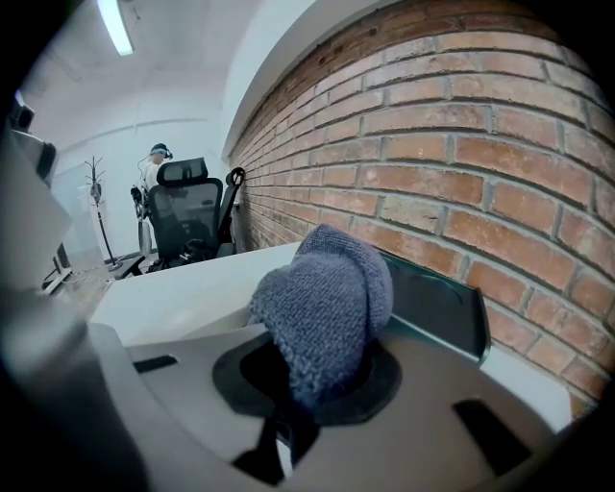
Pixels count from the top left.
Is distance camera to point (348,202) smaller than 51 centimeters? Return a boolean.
True

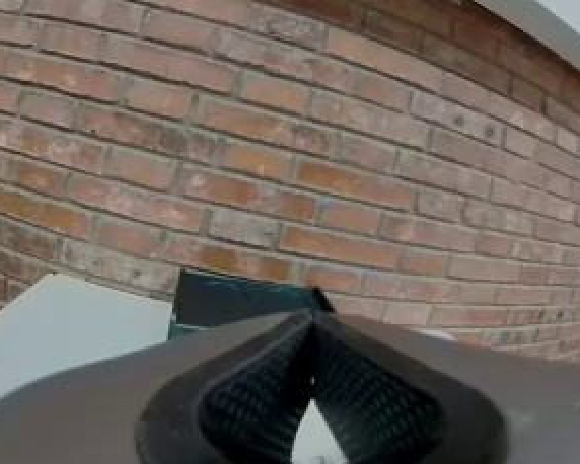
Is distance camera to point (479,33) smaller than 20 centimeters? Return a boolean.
False

